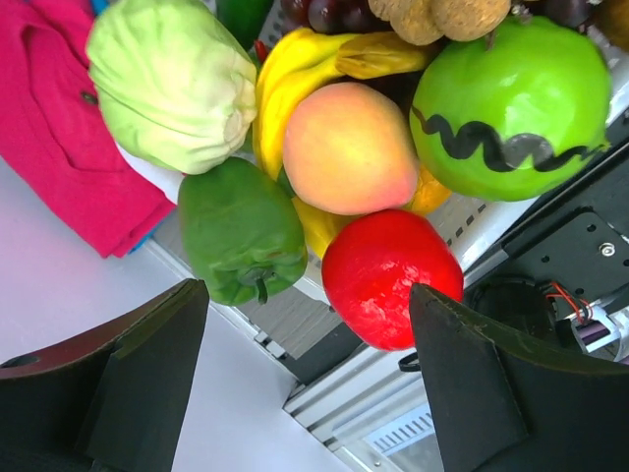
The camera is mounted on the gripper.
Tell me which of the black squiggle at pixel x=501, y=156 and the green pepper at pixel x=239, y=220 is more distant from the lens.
The green pepper
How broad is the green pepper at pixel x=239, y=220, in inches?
2.5 inches
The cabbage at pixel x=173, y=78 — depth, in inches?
7.4 inches
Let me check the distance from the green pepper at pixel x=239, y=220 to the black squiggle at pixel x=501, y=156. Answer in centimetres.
13.1 centimetres
